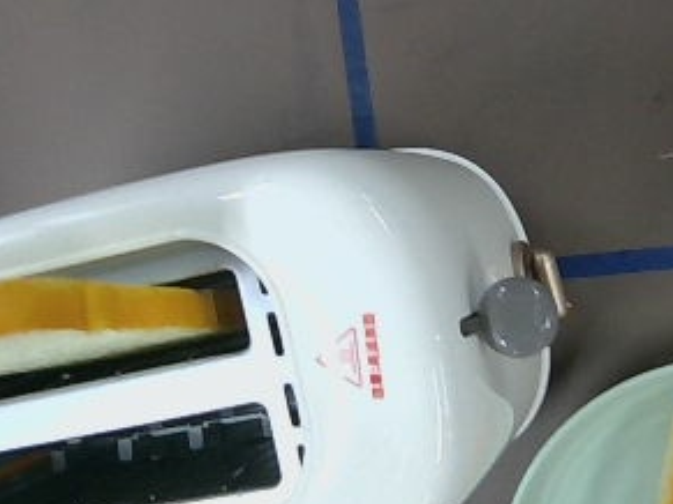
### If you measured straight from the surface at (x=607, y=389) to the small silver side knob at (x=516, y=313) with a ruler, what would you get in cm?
Approx. 15.4 centimetres.

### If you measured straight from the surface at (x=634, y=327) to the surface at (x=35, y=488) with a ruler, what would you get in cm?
Approx. 24.4 centimetres.

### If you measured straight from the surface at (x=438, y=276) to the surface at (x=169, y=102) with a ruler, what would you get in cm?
Approx. 22.6 centimetres.

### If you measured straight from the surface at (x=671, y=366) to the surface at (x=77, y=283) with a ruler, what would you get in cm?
Approx. 24.1 centimetres.

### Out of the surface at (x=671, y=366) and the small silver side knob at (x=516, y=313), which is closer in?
The small silver side knob at (x=516, y=313).

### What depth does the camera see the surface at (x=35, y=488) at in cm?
Approx. 38.3 centimetres.

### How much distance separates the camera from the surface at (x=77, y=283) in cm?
Approx. 28.6 centimetres.

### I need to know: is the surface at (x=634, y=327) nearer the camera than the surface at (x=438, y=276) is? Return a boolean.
False

